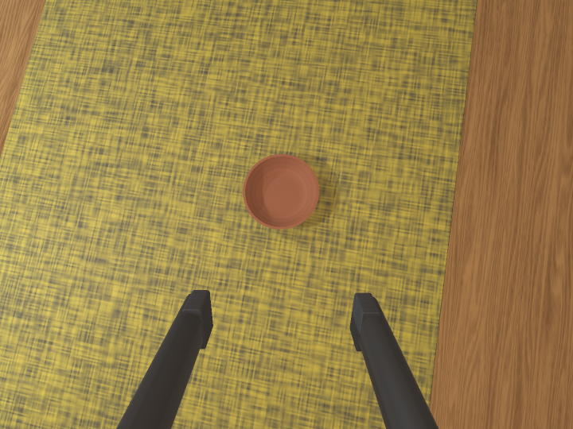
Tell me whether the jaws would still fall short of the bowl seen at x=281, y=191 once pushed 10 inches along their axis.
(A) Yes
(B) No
B
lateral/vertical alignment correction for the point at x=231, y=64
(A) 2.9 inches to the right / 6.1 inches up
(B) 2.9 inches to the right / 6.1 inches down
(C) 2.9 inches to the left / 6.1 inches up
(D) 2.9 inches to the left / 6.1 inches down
C
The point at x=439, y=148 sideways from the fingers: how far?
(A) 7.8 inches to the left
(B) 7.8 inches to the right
B
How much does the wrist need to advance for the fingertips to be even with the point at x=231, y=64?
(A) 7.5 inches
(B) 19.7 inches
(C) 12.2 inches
C
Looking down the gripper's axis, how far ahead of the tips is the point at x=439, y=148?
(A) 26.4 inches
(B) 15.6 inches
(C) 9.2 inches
C
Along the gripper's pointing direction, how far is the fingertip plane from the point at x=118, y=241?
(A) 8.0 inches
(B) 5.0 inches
A
